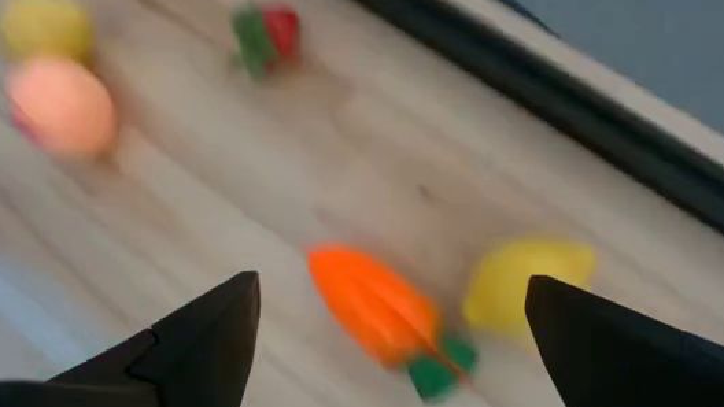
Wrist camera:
Input: If you slide a sheet of paper down over the printed photo from its top edge, which of the toy carrot at (377, 307) or the small red-and-green fruit at (268, 36) gets hidden first?
Output: The small red-and-green fruit
Input: In image pixel coordinates, with x growing rightward, does the toy carrot at (377, 307) have a smaller x value than the small red-and-green fruit at (268, 36)?
Output: No
Input: One person says the small red-and-green fruit at (268, 36) is left of the toy carrot at (377, 307) in the camera view; another says right. Which word did the mistaken person use: left or right?
Output: Right
Input: If this photo were turned upside down, which would then appear lower in it: the toy carrot at (377, 307) or the small red-and-green fruit at (268, 36)?
Output: The small red-and-green fruit
